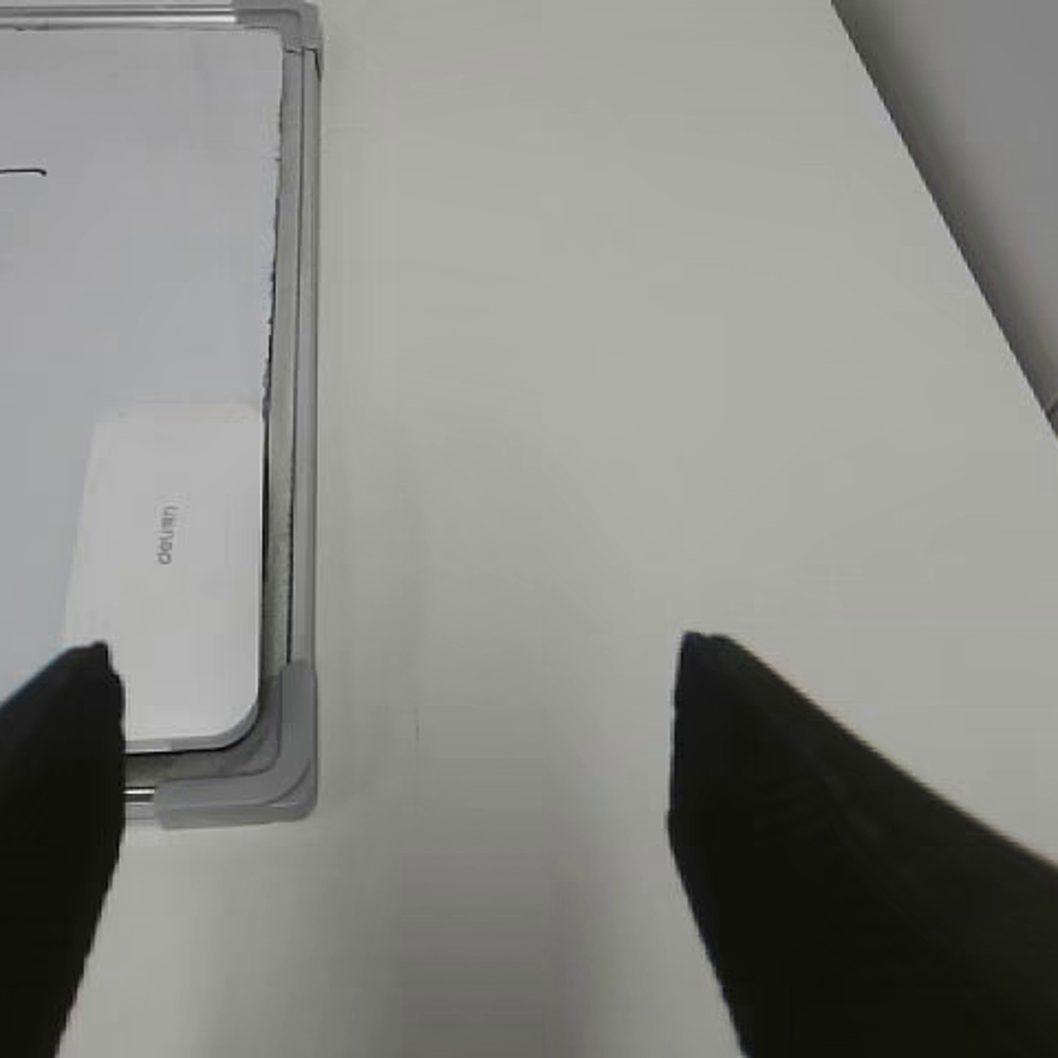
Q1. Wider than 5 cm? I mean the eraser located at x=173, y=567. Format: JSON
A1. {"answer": true}

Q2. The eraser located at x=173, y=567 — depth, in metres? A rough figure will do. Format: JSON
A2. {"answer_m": 0.36}

